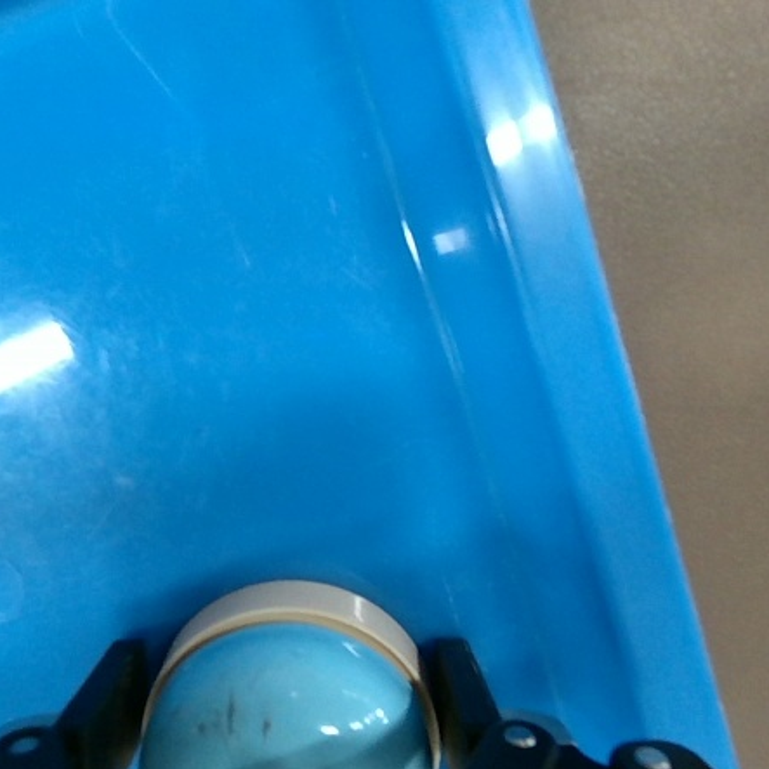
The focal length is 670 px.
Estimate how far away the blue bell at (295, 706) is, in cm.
12.4
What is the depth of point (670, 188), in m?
0.136
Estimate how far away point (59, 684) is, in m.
0.153
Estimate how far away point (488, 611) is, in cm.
14.7
